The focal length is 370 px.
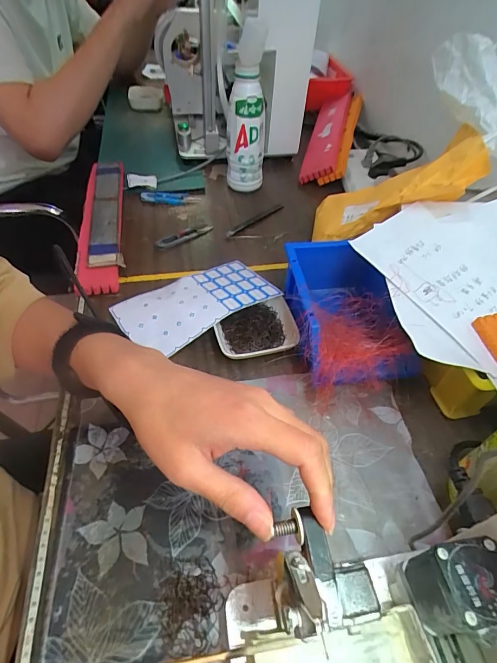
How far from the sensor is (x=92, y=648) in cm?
27.1

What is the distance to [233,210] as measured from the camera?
2.208ft

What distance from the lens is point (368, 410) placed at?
16.39 inches

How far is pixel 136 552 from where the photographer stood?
0.313 metres

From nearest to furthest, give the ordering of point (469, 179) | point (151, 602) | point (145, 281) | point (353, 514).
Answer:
point (151, 602)
point (353, 514)
point (469, 179)
point (145, 281)

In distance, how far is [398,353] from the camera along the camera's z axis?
395mm

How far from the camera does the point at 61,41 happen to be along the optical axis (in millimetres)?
824

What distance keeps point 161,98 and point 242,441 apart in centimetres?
96.4

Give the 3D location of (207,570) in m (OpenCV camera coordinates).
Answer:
(-0.034, 0.195, 0.306)

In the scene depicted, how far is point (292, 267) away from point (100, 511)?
1.060 feet

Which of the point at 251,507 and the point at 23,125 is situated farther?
the point at 23,125

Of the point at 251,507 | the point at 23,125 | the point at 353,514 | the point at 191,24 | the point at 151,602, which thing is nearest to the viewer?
the point at 251,507

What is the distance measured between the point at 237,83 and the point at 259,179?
163mm

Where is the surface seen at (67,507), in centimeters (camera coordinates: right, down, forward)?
(-16.1, 15.6, 33.2)

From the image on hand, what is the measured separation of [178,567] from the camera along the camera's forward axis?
30.6 centimetres

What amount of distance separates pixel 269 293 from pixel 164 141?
1.697ft

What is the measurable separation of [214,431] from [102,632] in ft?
0.653

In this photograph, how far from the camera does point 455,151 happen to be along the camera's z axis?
44.0cm

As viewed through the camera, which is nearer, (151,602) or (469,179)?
(151,602)

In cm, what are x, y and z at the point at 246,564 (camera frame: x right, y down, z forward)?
(-0.2, 19.3, 31.0)

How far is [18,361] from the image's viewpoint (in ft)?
1.167

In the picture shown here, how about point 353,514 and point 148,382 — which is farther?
point 353,514
